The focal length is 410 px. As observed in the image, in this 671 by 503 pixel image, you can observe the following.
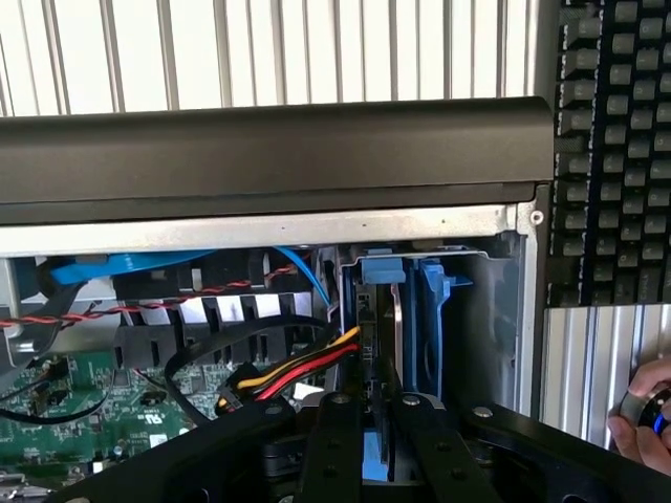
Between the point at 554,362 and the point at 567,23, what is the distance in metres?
0.257

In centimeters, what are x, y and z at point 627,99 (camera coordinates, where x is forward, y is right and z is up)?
(27.3, 19.6, 10.5)

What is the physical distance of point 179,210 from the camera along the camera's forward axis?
143 millimetres

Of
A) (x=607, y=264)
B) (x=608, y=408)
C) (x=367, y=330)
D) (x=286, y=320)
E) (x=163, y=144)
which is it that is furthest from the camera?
(x=608, y=408)

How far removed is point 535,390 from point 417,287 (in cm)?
6.9

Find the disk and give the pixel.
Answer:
(376,462)

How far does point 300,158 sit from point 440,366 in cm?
12.0

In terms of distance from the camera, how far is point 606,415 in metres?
0.355

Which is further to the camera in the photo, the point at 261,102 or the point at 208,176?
the point at 261,102

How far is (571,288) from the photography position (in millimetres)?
302

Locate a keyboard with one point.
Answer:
[613, 137]

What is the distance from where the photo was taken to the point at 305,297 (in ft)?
0.724

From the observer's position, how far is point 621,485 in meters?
0.072

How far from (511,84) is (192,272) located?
0.874 feet

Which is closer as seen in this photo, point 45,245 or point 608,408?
point 45,245

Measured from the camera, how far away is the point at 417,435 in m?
0.088

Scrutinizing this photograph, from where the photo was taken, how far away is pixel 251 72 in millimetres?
303

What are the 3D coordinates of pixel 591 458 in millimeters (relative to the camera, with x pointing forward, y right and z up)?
(81, 51, -40)

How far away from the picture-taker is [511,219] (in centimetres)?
14.6
